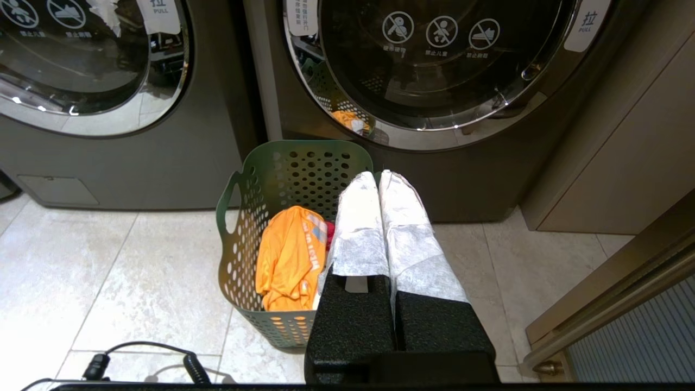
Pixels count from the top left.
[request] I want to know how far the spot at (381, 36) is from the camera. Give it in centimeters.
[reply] 58.4
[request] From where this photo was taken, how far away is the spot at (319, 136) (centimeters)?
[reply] 74.8
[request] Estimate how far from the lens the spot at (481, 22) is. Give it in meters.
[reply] 0.562
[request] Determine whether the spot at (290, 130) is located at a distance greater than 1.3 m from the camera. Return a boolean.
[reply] false
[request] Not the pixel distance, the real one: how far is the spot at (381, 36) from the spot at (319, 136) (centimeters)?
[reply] 24.6
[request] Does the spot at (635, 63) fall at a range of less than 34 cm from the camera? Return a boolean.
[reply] false
